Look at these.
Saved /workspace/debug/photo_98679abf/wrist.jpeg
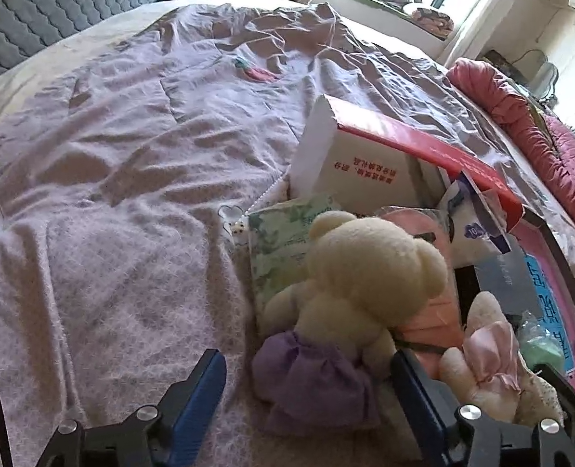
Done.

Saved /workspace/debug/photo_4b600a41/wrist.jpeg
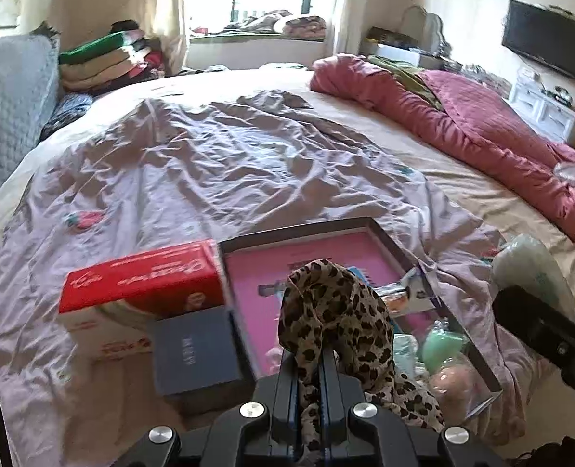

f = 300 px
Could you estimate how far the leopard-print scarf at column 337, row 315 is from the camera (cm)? about 10.5 cm
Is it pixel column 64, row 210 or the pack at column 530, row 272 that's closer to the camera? the pack at column 530, row 272
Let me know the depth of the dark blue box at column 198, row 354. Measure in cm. about 21.9 cm
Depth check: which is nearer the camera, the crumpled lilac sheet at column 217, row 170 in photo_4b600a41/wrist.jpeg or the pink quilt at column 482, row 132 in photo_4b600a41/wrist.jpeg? the crumpled lilac sheet
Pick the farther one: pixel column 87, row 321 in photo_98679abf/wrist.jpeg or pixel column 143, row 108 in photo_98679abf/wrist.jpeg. pixel column 143, row 108 in photo_98679abf/wrist.jpeg
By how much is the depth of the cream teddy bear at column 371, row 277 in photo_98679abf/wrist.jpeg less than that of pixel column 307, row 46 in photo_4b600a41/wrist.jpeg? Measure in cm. 253.5 cm
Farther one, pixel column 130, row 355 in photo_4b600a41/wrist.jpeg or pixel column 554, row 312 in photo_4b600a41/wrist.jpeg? pixel column 130, row 355 in photo_4b600a41/wrist.jpeg
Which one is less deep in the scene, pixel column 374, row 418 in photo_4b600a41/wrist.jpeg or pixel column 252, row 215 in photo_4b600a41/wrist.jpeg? pixel column 374, row 418 in photo_4b600a41/wrist.jpeg
